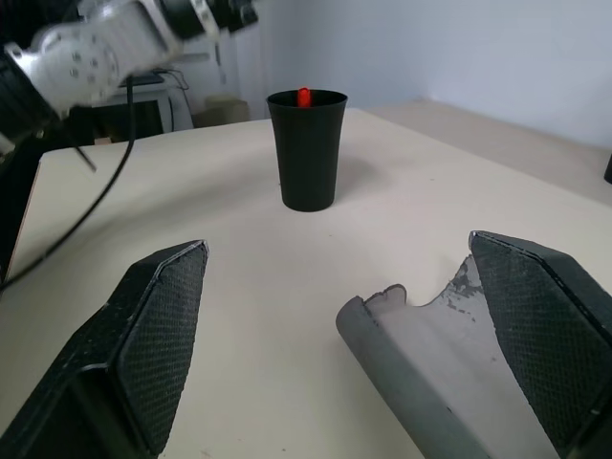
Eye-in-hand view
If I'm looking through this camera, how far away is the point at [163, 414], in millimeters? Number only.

69

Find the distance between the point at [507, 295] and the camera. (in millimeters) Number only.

84

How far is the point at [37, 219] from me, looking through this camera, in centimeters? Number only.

40.9

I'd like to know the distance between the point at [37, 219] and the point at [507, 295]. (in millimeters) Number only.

467

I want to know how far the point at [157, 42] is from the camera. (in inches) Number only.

12.0

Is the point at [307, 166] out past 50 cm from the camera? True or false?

False.

